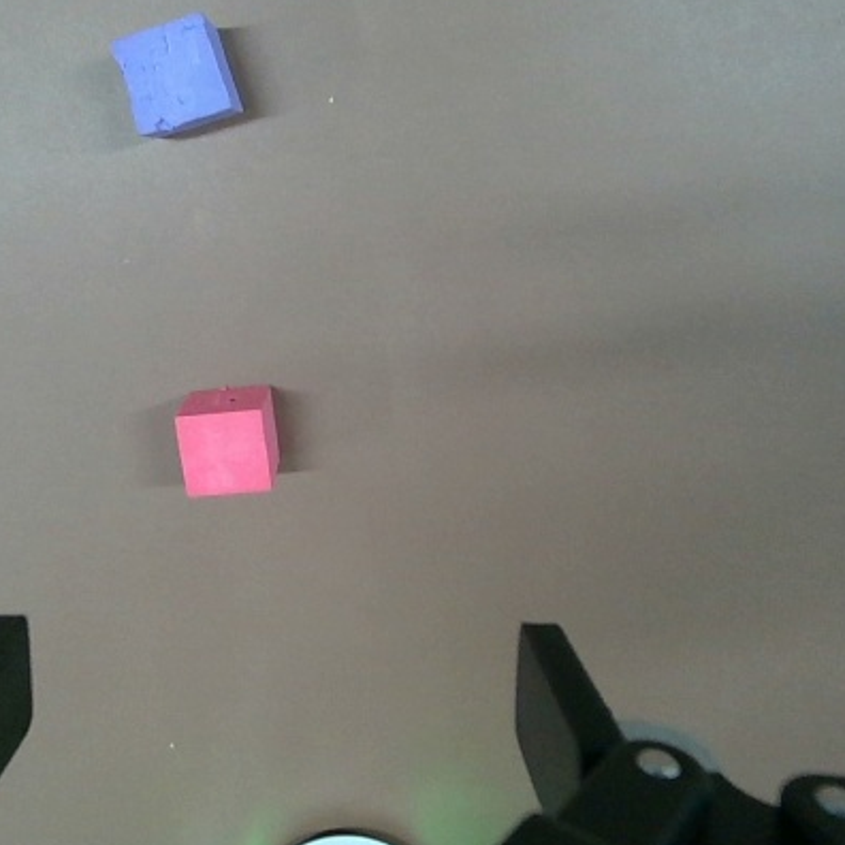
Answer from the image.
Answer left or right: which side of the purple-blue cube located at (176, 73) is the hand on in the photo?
Right.
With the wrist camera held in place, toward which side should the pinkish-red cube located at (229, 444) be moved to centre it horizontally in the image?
Right.
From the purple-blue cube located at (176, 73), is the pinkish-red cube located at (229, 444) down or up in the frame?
Down.
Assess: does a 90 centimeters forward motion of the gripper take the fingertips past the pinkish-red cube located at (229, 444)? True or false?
True.
